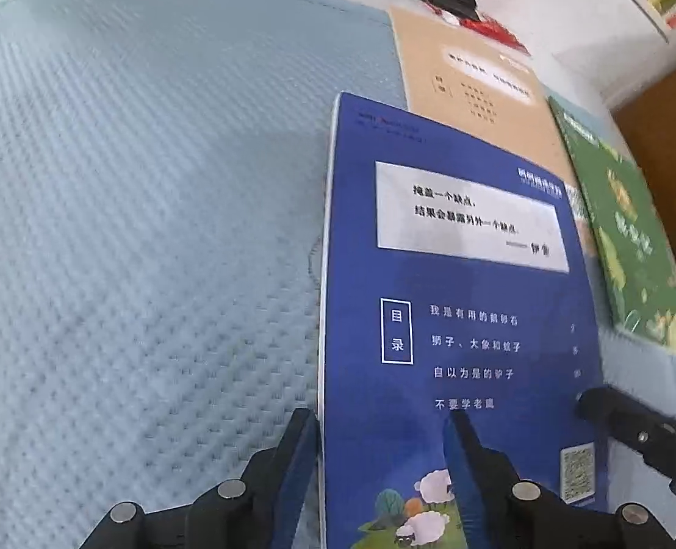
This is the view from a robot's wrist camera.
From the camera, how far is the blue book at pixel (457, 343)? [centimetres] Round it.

15cm.

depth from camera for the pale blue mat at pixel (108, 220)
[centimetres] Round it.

13cm.

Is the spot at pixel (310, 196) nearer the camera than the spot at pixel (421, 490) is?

No.

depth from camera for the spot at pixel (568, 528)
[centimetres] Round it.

5cm.

